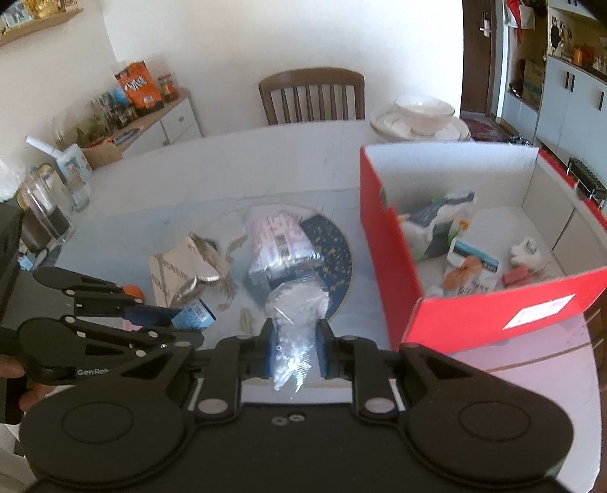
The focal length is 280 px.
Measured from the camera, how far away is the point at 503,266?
284 millimetres

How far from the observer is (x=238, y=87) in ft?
3.679

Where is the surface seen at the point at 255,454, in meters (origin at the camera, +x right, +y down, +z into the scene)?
(-0.008, 0.037, 0.043)

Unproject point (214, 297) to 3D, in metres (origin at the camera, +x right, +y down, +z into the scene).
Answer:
(-0.099, 0.047, 0.325)

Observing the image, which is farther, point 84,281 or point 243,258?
point 243,258

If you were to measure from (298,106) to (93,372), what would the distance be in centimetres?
129.0

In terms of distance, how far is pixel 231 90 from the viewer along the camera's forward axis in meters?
1.133

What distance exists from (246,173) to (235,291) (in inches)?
10.71

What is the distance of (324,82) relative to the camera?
1.025 metres

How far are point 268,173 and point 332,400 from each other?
396 mm

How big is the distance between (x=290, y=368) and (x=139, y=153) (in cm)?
99.8

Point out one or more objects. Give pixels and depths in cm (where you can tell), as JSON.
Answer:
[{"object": "red cardboard box", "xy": [383, 242]}, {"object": "orange", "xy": [134, 291]}, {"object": "bottle", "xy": [192, 314], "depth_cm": 21.7}, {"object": "crinkly clear plastic bag", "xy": [295, 314]}]

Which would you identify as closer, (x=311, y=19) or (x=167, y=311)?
(x=167, y=311)

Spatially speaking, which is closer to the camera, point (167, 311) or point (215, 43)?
point (167, 311)

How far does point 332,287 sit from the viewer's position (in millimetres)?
311

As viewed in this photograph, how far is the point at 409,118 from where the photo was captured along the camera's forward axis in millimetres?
437

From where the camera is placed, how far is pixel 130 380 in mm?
59

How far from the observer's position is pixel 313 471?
0.040 m
